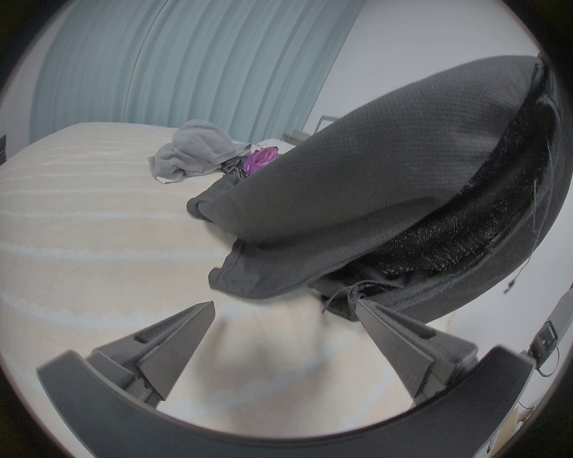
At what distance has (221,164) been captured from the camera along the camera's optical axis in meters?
0.406

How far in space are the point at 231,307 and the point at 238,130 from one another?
1550 millimetres

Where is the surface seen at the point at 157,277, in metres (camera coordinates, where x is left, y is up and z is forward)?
(0.133, -0.050, 0.128)

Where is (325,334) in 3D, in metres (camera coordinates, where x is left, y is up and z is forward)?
(-0.044, -0.118, 0.149)

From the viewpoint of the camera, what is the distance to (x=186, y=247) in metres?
0.174

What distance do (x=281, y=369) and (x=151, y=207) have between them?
0.277 metres

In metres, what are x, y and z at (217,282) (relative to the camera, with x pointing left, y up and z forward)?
(0.074, -0.058, 0.153)

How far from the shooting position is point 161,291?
0.120m

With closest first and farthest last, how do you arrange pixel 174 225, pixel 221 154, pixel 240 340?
1. pixel 240 340
2. pixel 174 225
3. pixel 221 154

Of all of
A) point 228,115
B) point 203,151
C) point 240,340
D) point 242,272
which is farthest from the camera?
point 228,115

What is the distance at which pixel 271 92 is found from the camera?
3.732ft

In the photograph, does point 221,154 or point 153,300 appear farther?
point 221,154

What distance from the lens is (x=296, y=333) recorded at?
0.141 metres

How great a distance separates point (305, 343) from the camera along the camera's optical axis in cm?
13.4

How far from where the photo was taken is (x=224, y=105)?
1.068m

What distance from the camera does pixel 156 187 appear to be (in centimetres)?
23.9

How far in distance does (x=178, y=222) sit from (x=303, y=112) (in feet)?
5.627

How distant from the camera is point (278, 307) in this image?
0.527 feet

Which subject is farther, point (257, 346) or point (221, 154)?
point (221, 154)

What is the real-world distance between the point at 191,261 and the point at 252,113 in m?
1.529

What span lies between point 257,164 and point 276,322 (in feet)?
1.240

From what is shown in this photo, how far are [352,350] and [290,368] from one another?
8.0 cm

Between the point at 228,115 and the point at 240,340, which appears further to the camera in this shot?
the point at 228,115
